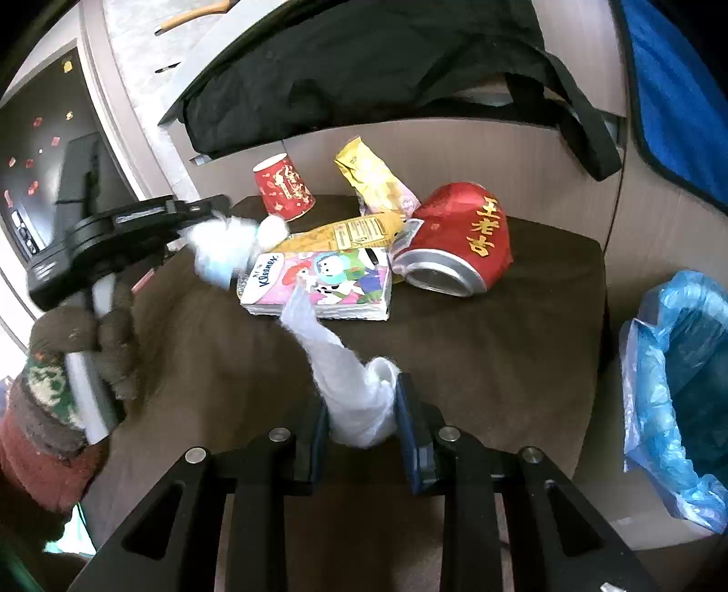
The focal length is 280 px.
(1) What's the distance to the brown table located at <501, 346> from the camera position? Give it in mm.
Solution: It's 160 millimetres away.
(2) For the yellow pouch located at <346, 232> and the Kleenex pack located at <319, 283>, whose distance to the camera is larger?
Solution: the yellow pouch
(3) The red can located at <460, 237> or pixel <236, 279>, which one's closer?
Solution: The red can located at <460, 237> is closer.
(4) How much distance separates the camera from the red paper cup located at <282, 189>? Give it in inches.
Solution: 12.8 inches.
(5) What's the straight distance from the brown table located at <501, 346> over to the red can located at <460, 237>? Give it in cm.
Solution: I get 7.5 centimetres.
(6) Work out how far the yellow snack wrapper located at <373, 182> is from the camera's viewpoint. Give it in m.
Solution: 0.262 metres from the camera.
